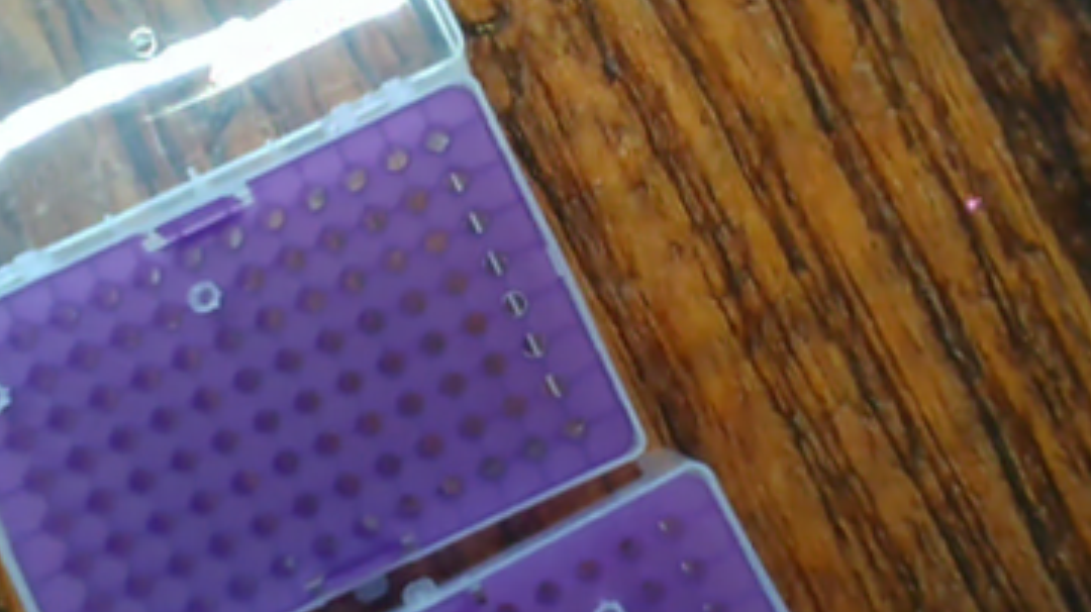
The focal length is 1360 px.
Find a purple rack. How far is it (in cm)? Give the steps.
Position in the image: (289, 389)
Edge pixels: (194, 217), (362, 579)
Size in pixels = sqrt((362 - 194)^2 + (579 - 217)^2) = 399 px
Actual size: about 7.7 cm
Distance = focal length * actual size / size in pixels = 1360 * 7.7 / 399 = 26.2 cm
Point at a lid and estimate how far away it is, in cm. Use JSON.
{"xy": [101, 19], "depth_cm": 31.1}
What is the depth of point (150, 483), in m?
0.263
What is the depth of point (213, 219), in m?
0.267
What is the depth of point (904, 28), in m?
0.309
